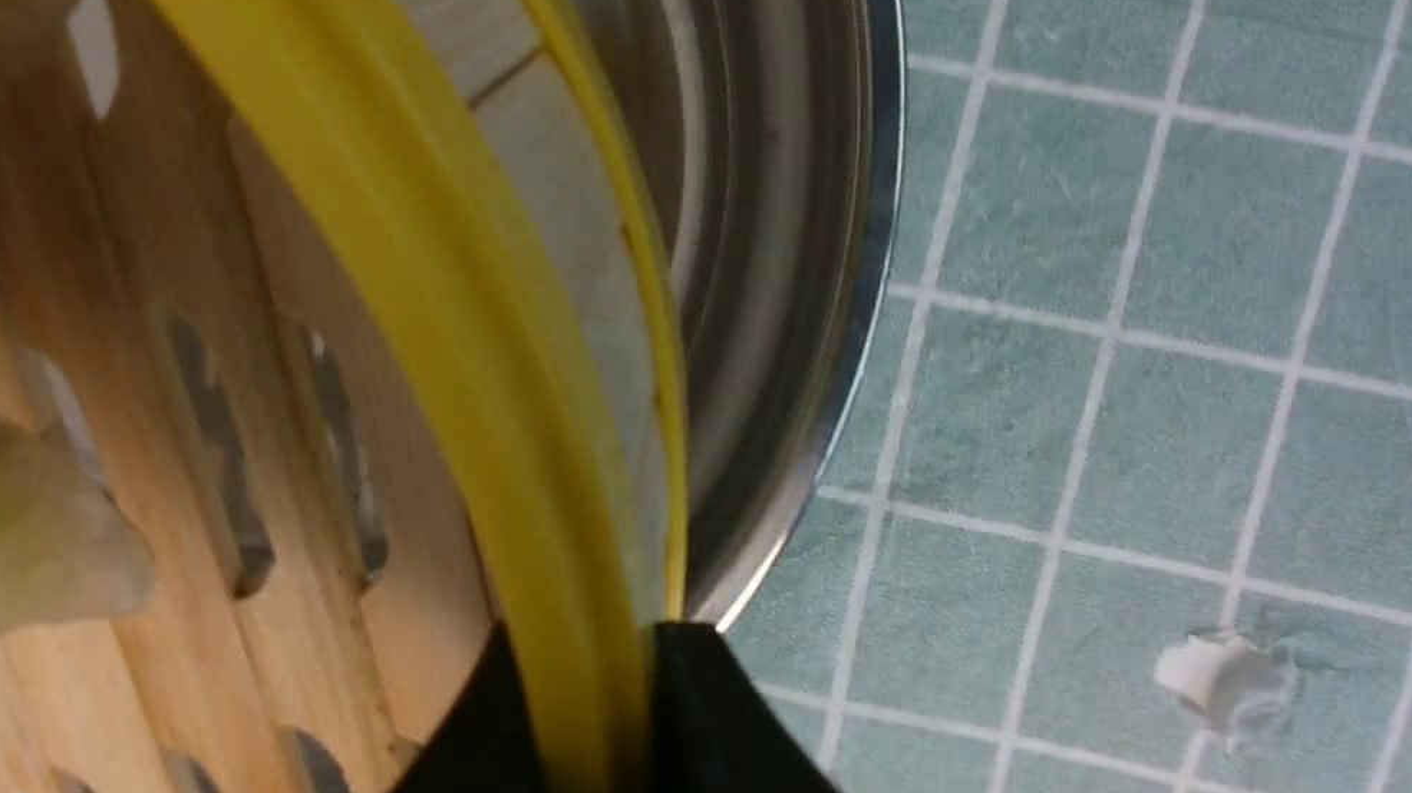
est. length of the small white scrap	2.9 centimeters.
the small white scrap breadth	2.0 centimeters.
